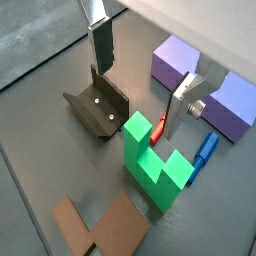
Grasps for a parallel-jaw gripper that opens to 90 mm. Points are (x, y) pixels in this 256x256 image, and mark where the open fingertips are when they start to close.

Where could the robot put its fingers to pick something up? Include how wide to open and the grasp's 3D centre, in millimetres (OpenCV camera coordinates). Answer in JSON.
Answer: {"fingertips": [[153, 206], [182, 152]], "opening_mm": 79, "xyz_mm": [63, 53, 222]}

